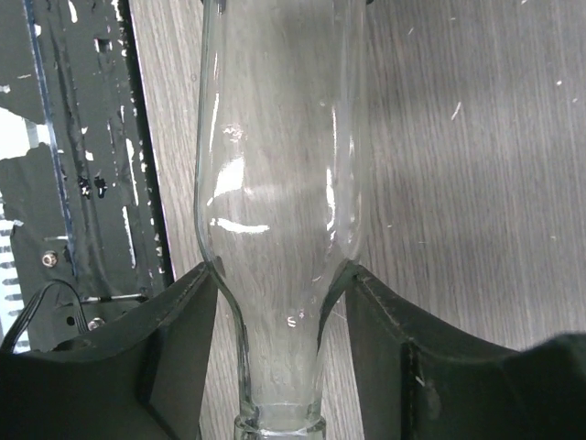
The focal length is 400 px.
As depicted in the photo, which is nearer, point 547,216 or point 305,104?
point 305,104

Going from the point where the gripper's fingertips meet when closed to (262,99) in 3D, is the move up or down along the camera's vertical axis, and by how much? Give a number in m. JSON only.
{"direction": "up", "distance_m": 0.061}

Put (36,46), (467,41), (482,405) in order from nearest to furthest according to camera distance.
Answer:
(482,405), (467,41), (36,46)

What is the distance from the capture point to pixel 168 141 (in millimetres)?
240

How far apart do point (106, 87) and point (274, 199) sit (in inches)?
6.69

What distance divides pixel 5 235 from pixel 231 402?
18.8 centimetres

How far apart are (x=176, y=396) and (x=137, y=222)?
0.18m

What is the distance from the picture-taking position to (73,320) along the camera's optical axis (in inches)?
9.83

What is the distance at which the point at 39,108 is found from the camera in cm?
24.9

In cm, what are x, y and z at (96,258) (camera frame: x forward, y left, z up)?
(25.3, 12.7, -2.5)

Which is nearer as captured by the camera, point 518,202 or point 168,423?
point 168,423

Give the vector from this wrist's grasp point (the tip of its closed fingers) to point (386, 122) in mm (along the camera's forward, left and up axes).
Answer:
(69, -57, 73)

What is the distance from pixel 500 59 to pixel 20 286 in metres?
0.32

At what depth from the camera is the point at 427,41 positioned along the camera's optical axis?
211mm

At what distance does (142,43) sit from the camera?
237 mm

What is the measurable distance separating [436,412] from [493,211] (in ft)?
0.59

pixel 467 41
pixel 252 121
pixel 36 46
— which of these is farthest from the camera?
pixel 36 46

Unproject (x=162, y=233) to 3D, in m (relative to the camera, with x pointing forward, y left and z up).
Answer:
(0.247, 0.082, -0.008)

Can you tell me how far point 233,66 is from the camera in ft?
0.45

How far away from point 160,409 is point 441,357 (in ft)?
0.18

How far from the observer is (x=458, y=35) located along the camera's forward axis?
0.21 metres

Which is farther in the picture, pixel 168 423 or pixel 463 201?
pixel 463 201

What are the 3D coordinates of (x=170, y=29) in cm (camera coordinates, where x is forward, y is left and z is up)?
(23.4, 7.2, 11.3)

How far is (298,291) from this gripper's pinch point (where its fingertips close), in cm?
1.2

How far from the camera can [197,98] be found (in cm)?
23.5

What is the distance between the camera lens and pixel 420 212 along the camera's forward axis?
0.22m

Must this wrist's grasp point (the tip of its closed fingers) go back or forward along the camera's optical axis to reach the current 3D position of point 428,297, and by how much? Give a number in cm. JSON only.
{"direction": "forward", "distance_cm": 7.3}
